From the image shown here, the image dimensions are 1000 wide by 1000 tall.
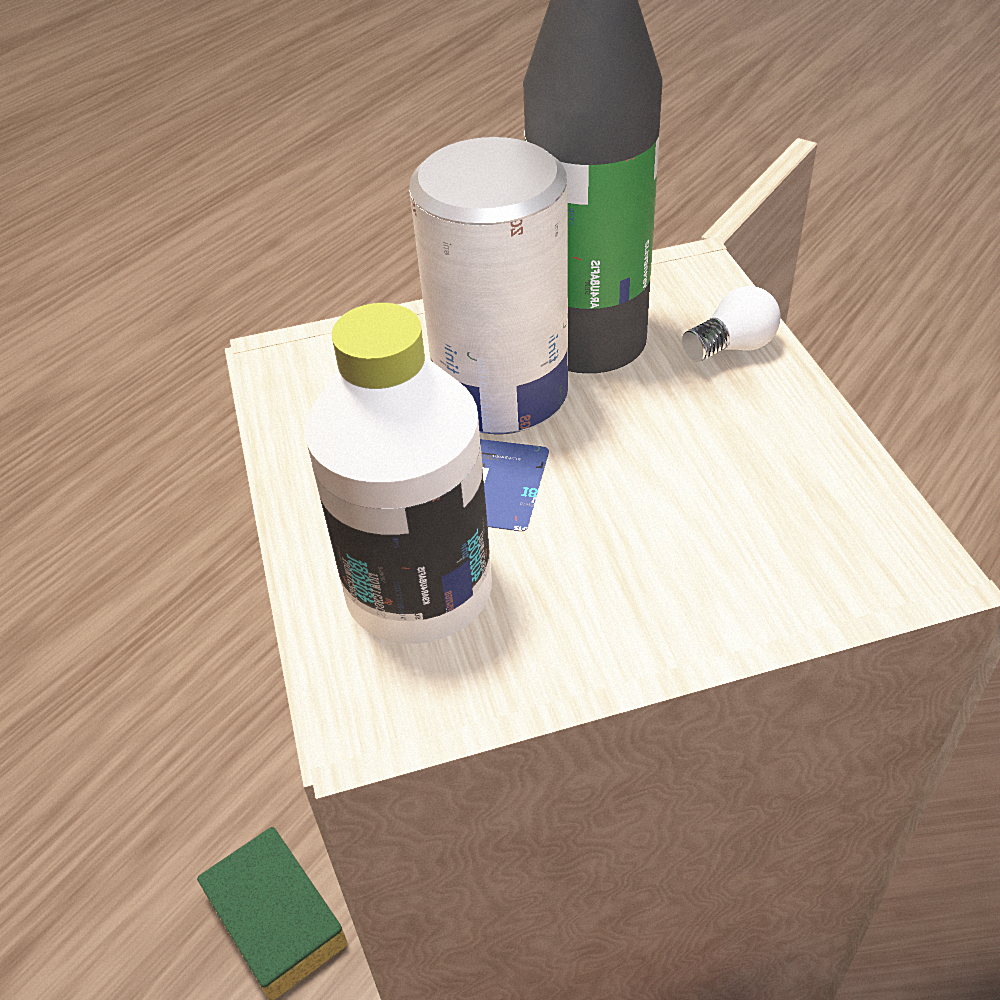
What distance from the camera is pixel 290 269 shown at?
1514mm

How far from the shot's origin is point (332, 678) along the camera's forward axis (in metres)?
0.423

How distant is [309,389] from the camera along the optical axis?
54.6 cm

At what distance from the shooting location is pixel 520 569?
1.499ft

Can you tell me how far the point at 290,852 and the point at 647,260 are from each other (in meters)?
0.589

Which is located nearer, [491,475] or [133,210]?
[491,475]

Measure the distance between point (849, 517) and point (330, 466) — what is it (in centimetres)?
23.2

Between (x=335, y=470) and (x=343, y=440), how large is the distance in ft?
0.036

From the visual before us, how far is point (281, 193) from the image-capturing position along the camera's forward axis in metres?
1.659

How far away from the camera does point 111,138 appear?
1.810 m

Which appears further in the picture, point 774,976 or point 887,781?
point 774,976

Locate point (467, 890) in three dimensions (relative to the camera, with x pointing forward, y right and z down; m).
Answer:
(0.473, -0.014, 0.172)

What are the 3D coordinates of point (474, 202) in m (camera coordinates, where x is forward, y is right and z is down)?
(0.431, -0.010, -0.119)

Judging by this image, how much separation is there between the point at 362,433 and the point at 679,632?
15.5cm

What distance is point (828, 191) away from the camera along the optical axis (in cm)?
158.5

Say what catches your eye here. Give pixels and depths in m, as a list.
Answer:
- sponge [272,912]: 0.839 m
- can [496,275]: 0.446 m

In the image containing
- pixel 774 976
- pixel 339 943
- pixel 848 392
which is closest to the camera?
pixel 774 976

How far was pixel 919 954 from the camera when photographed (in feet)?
2.250
